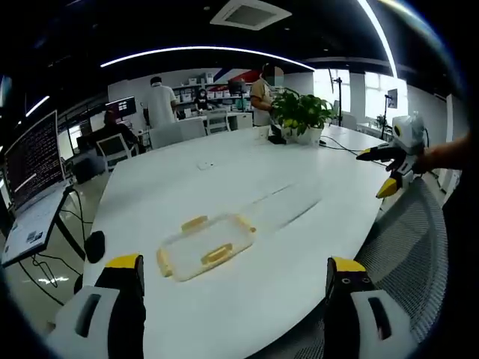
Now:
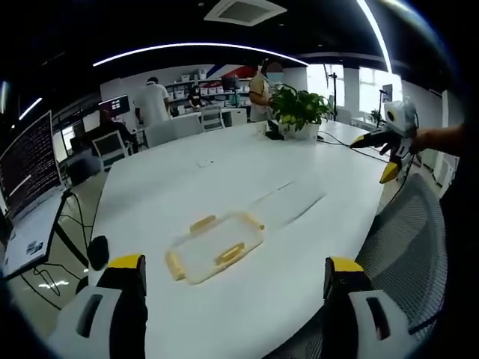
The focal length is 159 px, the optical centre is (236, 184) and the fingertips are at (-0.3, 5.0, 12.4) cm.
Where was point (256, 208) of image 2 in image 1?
[249, 211]
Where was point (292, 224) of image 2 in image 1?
[287, 227]
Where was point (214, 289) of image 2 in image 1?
[203, 286]
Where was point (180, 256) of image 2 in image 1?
[168, 253]
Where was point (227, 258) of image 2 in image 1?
[213, 258]
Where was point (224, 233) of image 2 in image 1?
[214, 234]
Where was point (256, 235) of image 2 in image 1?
[247, 237]
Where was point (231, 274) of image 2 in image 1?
[220, 274]
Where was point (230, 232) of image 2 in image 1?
[221, 234]
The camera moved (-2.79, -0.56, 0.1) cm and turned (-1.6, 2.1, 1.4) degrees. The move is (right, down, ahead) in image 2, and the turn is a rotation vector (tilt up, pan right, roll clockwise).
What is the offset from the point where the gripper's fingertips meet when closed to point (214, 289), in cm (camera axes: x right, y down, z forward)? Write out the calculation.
Same point in image 1: (203, 286)
Lens distortion: too large to triangulate
Depth by eye ≈ 21.6 cm
Right of the camera ≈ -3.7 cm
Down from the camera ≈ 16.9 cm
Offset = (right, down, depth) − fingertips = (-3.7, 16.9, 21.6) − (-0.3, 5.0, 12.4) = (-3.4, 11.9, 9.2) cm
Is that point where the fingertips would close? no
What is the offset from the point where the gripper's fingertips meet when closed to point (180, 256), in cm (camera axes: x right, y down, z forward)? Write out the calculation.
Same point in image 1: (168, 253)
Lens distortion: too large to triangulate
Depth by eye ≈ 27.2 cm
Right of the camera ≈ -10.9 cm
Down from the camera ≈ 14.0 cm
Offset = (right, down, depth) − fingertips = (-10.9, 14.0, 27.2) − (-0.3, 5.0, 12.4) = (-10.6, 9.0, 14.8) cm
Is that point where the fingertips would close? no
